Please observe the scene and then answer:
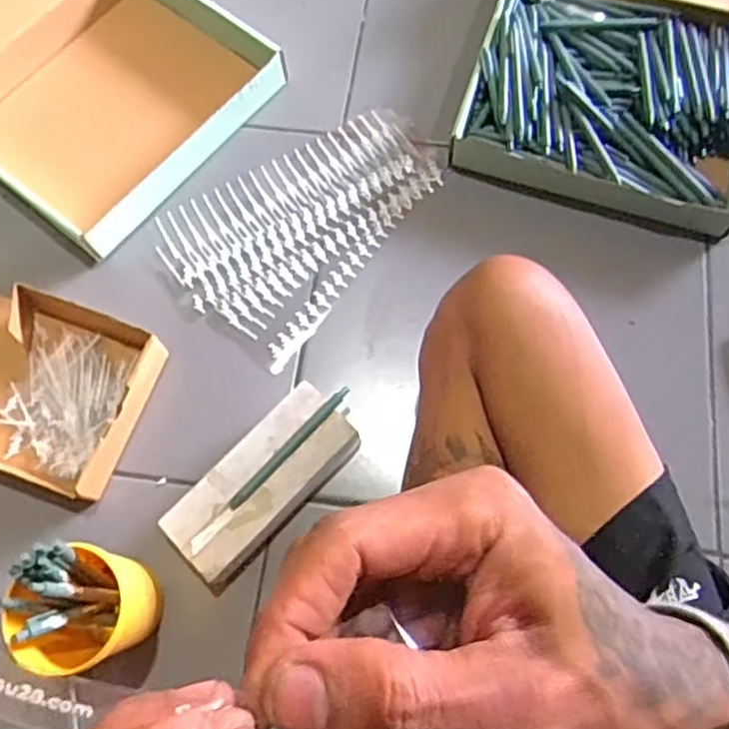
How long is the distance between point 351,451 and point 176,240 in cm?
30.2

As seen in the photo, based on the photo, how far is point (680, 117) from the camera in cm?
70.1

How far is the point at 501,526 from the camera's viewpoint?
0.192m

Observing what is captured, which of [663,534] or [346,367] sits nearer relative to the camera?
[663,534]

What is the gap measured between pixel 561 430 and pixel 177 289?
42.3 centimetres

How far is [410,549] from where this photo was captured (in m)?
0.189

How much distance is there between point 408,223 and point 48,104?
17.16 inches

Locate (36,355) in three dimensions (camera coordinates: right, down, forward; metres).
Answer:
(-0.330, -0.010, 0.708)

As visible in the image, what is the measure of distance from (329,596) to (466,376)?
1.232ft

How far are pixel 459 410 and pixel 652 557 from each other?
16.8 cm

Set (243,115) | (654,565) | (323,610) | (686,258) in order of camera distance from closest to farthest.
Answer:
1. (323,610)
2. (654,565)
3. (686,258)
4. (243,115)

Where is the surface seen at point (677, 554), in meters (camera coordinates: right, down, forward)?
(0.221, 0.134, 0.500)

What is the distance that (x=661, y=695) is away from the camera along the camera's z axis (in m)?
0.190

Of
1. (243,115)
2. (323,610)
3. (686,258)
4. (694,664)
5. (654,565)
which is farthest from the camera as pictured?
(243,115)

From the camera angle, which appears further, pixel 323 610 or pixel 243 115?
pixel 243 115

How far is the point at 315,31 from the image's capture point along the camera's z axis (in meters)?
0.815

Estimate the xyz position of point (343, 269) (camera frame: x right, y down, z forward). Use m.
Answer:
(-0.022, -0.100, 0.725)

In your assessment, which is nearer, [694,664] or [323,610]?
[323,610]

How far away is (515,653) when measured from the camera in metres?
0.179

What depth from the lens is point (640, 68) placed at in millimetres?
718

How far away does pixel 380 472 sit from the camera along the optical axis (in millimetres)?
661

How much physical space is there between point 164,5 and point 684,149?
1.991ft

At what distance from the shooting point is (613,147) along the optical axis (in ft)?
2.339
